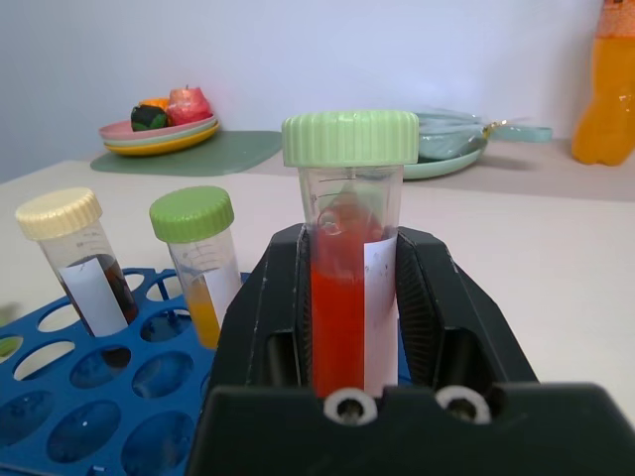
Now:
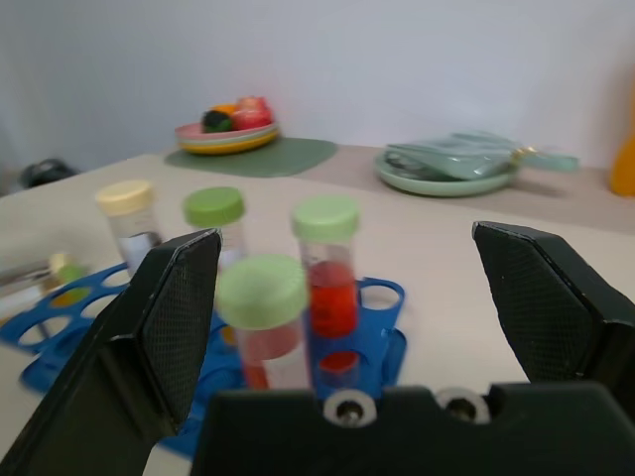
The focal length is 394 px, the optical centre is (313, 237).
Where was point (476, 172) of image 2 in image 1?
[450, 150]
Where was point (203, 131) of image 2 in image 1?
[134, 129]
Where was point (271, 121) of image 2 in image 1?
[211, 113]
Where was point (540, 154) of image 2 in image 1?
[513, 126]
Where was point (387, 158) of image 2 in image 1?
hidden
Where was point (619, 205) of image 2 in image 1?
[590, 173]
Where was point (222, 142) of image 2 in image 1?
[159, 140]
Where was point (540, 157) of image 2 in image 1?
[514, 129]
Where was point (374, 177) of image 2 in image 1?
hidden
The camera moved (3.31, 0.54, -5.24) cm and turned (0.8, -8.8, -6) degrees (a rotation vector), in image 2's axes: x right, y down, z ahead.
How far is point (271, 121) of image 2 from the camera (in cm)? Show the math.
Same point in image 1: (211, 113)
Lens distortion: small
With the camera's turn undone = (211, 113) rotated by (-0.8, 8.8, 6) degrees = (286, 115)
Disparity in x = 286 - 271 = 15 px
Pixels from centre = 286 - 313 = -27 px
Depth = (focal length × move right - pixels from centre × move ahead) / disparity = (394 × 3.31 - (-27) × (-5.24)) / 15 = (1304.14 - 141.48) / 15 = 1162.66 / 15 = 77.5 cm
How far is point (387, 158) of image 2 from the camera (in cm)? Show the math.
Same point in image 1: hidden, so can't triangulate
Depth ≈ 57.2 cm
